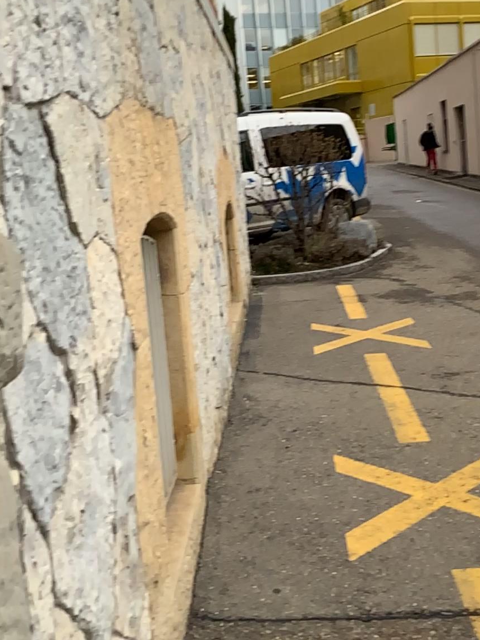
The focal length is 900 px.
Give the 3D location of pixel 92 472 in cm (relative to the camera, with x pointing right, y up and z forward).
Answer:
(-30, -31, 190)

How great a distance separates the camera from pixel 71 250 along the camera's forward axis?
1.68 metres

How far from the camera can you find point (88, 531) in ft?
6.34

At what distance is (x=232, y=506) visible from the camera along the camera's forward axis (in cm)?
362

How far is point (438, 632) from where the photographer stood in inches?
105

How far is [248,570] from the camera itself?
3.10m

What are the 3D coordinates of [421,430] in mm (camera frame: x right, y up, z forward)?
(871, -531, 4328)

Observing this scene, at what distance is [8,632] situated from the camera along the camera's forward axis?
91 centimetres

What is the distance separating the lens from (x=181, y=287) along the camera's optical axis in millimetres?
3305

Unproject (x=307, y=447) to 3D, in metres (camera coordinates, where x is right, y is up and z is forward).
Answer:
(0.32, -0.59, 4.25)

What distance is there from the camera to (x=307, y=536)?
3.32 metres

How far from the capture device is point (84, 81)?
6.03 ft
